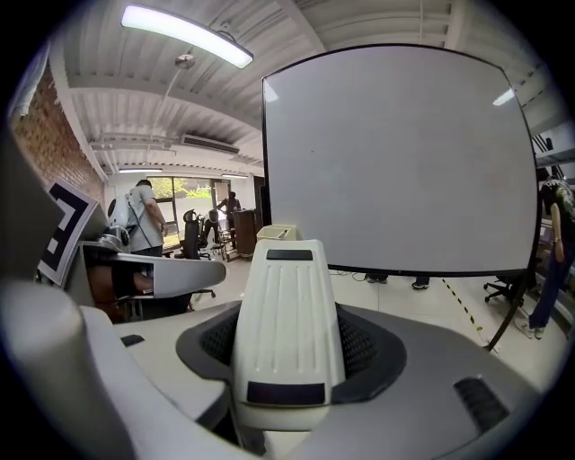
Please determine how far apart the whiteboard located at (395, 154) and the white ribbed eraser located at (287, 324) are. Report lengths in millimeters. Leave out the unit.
483

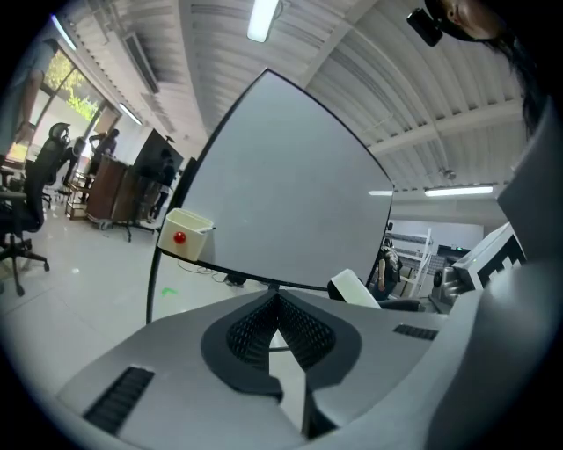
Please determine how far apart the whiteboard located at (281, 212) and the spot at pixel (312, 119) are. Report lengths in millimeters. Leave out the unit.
463

